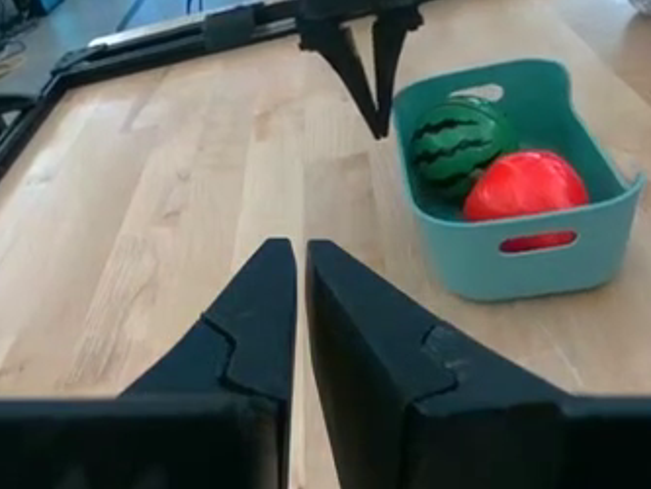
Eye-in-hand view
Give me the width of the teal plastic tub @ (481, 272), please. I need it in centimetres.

Approximately 10.8 cm.

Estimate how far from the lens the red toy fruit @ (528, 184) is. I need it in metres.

The red toy fruit @ (528, 184) sits about 0.302 m away.

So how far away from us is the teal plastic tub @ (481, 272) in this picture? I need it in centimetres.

Estimated at 29.8 cm.

